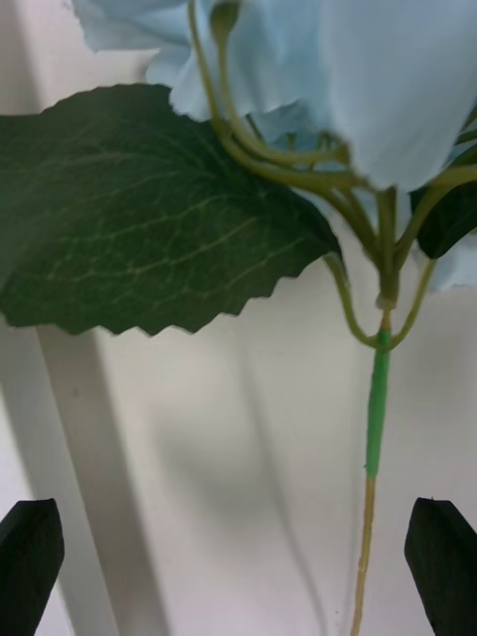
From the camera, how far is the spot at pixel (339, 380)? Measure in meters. 0.15
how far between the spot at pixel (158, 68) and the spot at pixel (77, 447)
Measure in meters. 0.14
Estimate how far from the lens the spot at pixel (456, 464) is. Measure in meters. 0.16
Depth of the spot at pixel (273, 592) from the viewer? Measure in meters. 0.17
